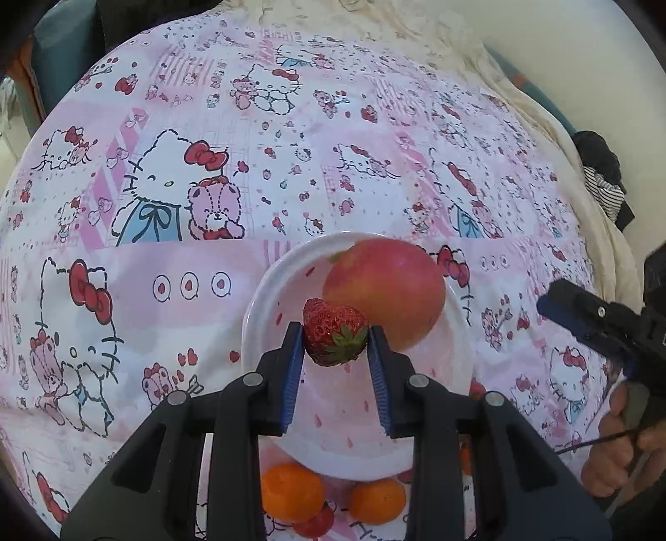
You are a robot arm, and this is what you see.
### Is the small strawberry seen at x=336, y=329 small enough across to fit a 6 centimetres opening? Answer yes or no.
Yes.

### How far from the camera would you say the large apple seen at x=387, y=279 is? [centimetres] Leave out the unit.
14.8

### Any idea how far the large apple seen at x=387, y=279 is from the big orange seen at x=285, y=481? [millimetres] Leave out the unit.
141

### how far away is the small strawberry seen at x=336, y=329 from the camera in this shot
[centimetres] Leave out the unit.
11.8

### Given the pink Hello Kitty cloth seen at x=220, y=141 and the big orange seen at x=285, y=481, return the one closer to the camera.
big orange

